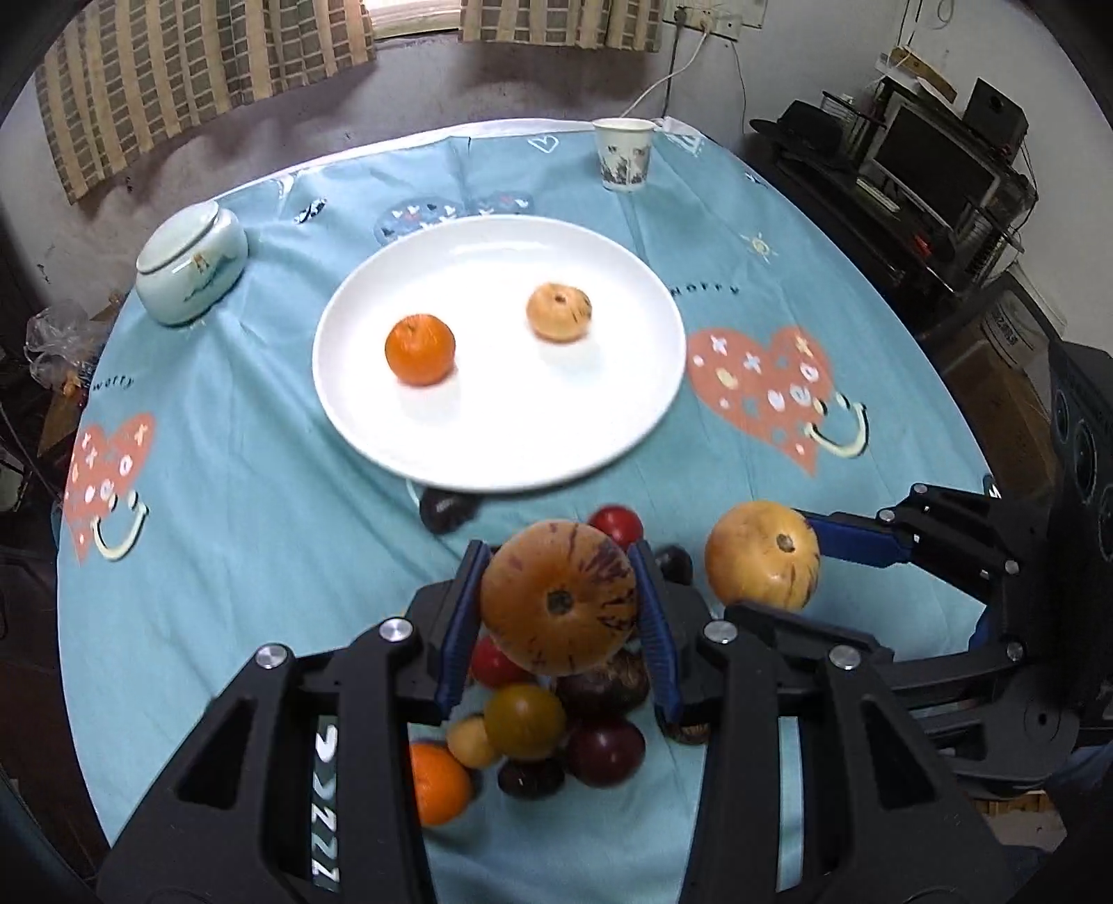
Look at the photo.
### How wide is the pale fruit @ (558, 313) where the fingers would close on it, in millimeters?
44 millimeters

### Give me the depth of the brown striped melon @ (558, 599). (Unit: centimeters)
9.4 centimeters

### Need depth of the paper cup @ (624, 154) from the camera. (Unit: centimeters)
39.1 centimeters

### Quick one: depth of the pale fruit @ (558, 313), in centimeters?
27.9 centimeters

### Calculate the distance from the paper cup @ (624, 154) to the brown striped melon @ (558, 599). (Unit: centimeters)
46.7 centimeters

